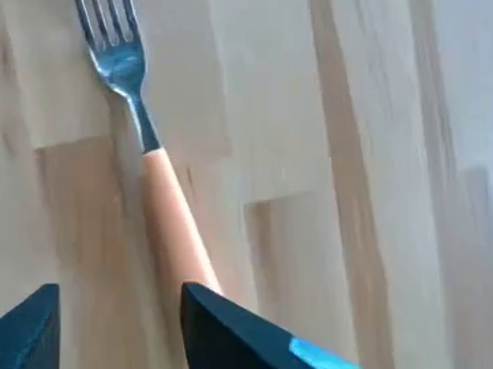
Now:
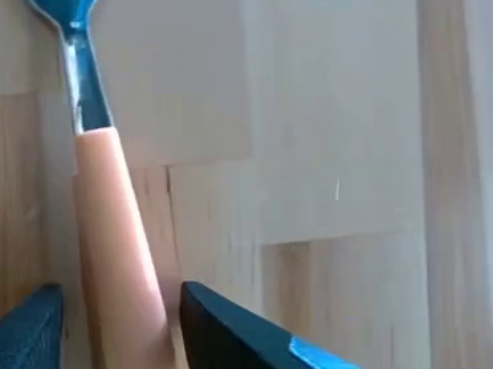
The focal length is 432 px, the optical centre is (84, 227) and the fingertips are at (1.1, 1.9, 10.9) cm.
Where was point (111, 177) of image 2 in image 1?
[165, 179]
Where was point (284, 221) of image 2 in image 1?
[254, 192]
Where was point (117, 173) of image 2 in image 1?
[168, 176]
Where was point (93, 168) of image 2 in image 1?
[154, 174]
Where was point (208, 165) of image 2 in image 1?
[210, 164]
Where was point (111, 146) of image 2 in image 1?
[163, 160]
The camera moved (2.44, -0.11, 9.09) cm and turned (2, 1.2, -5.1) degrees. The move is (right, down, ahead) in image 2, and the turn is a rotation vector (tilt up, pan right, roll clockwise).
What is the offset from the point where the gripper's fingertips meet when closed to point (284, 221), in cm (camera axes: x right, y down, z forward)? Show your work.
Match in image 1: (254, 192)
Lens distortion: small
With the camera's turn undone = (254, 192) rotated by (-2, -1.2, 5.1) degrees = (245, 222)
Parallax in x = 245 - 284 = -39 px
Pixels from centre = 245 - 84 = 161 px
Depth = (focal length * move right - pixels from centre * move ahead) / parallax = (432 * 2.44 - 161 * 9.09) / (-39) = (1054.08 - 1463.49) / (-39) = -409.41 / (-39) = 10.5 cm
Right of the camera = (x - centre x) * depth / focal length = (284 - 84) * 10.5 / 432 = 4.9 cm
Down from the camera = (y - centre y) * depth / focal length = (221 - 227) * 10.5 / 432 = -0.1 cm
From the fingertips = (right, down, depth) - fingertips = (4.9, -0.1, 10.5) - (1.1, 1.9, 10.9) = (3.8, -2.0, -0.4) cm
Would the fingertips close on that exact spot? no
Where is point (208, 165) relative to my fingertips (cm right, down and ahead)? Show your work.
Match in image 1: (210, 164)
Lens distortion: small, but the parallax is too slight for a reliable depth
Depth: about 10.9 cm
Right of the camera = (x - centre x) * depth / focal length = (208 - 84) * 10.9 / 432 = 3.1 cm
Down from the camera = (y - centre y) * depth / focal length = (165 - 227) * 10.9 / 432 = -1.6 cm
From the fingertips = (right, down, depth) - fingertips = (3.1, -1.6, 10.9) - (1.1, 1.9, 10.9) = (2.0, -3.5, 0.0) cm
Would the fingertips close on that exact spot? no
